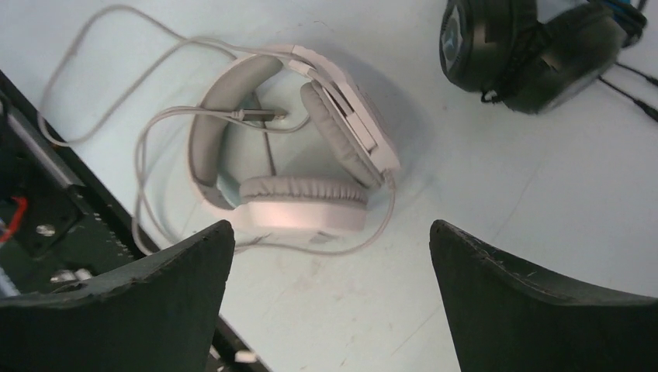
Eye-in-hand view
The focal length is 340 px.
**Relative to my fingertips, how far to the side is the black earcup near (x=569, y=53)?**
right: 18.7 centimeters

**How far left or right should I steer the arm to line up with the straddled ear cup near (x=350, y=155)?**
right: 1.6 centimeters

**How far off are the gripper fingertips from the white headset near (x=309, y=207)?**
roughly 10.7 centimeters

**What's the approach-axis offset to the straddled ear cup near (x=350, y=155) from the fingertips?**
roughly 11.0 centimeters

**Going 20 centimeters along the direction the fingers point: short of the black earcup near (x=569, y=53) still? (yes/no)**
no

